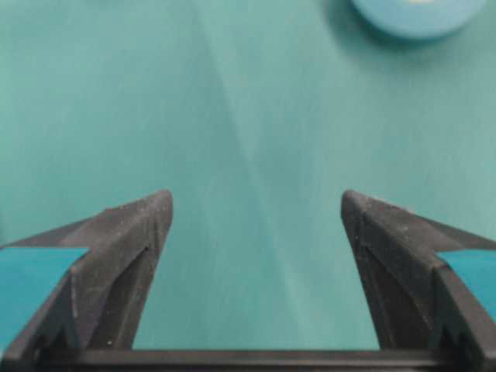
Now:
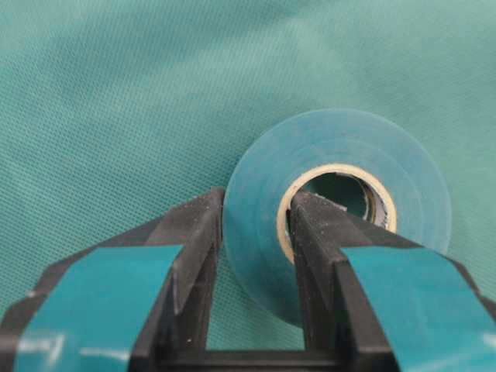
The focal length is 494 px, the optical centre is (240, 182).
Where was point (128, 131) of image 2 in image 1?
out of view
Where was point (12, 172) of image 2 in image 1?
out of view
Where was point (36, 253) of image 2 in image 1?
[191, 19]
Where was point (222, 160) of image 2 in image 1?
out of view
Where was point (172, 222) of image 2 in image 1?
on the gripper
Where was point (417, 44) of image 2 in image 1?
out of view
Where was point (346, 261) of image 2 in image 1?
on the gripper
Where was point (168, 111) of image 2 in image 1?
out of view
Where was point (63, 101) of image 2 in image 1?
out of view
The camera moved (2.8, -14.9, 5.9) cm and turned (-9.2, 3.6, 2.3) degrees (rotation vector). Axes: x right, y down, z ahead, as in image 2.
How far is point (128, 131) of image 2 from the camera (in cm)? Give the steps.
Same point in image 1: out of view, so can't triangulate
Depth by eye ≈ 17.3 cm
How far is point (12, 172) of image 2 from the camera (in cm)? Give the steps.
Same point in image 1: out of view, so can't triangulate
Depth by eye ≈ 17.5 cm
